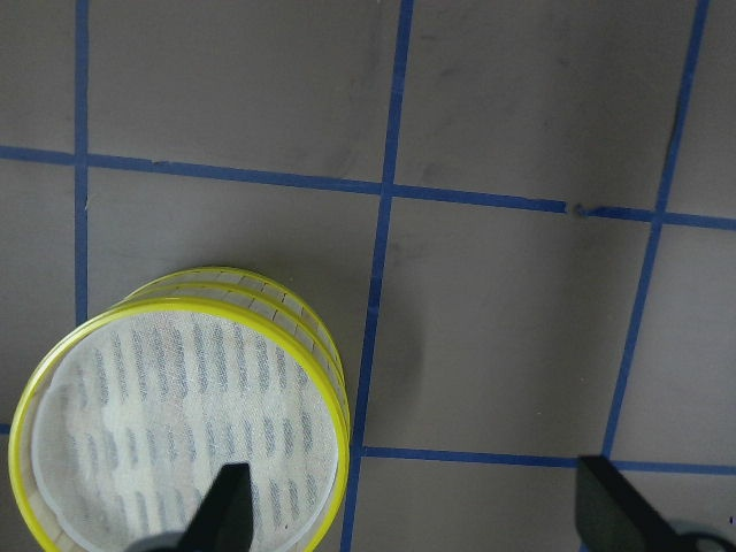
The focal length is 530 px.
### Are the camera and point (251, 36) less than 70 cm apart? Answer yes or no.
Yes.

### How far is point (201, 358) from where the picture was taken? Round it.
37 cm.

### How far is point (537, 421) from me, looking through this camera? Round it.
50 cm.

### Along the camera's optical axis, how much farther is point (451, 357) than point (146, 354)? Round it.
11 cm.

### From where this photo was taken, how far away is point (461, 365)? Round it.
48 cm.

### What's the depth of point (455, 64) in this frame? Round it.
42 cm.

